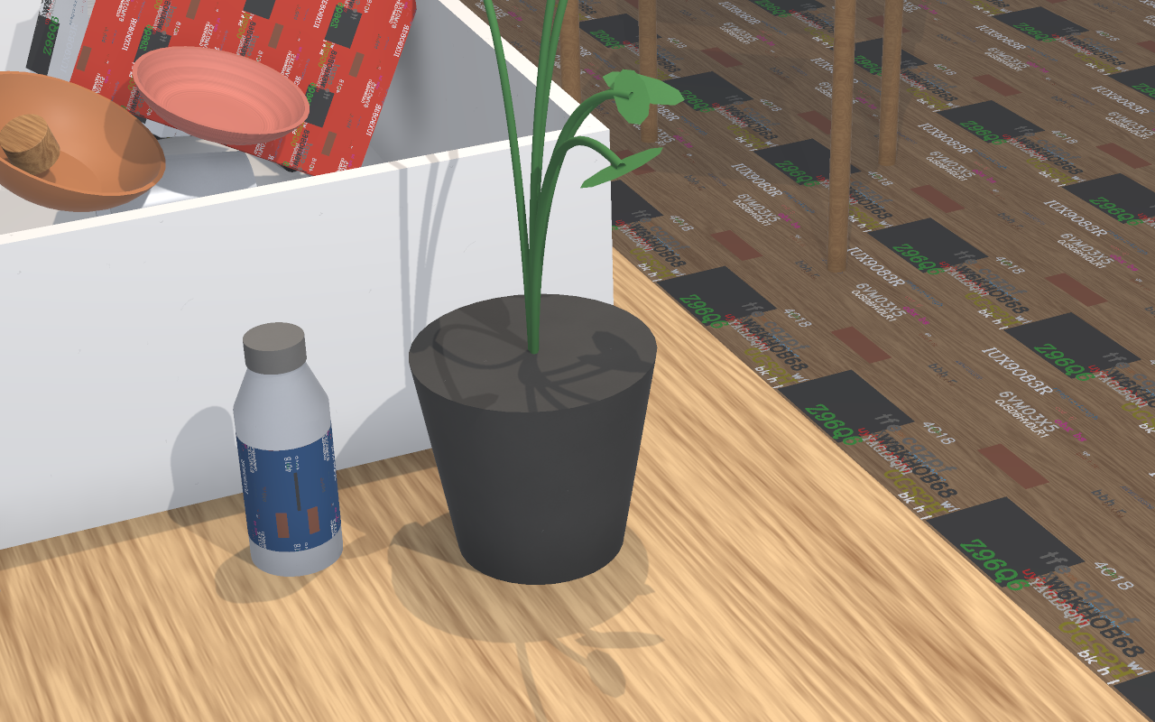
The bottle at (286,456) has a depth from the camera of 1.0 m.
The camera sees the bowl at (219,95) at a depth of 1.4 m.
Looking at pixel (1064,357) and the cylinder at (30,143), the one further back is pixel (1064,357).
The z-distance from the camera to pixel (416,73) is 1.4 m.
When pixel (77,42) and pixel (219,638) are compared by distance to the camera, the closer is pixel (219,638).
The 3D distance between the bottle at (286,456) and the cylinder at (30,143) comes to 0.4 m.
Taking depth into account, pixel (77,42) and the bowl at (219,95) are 0.2 m apart.
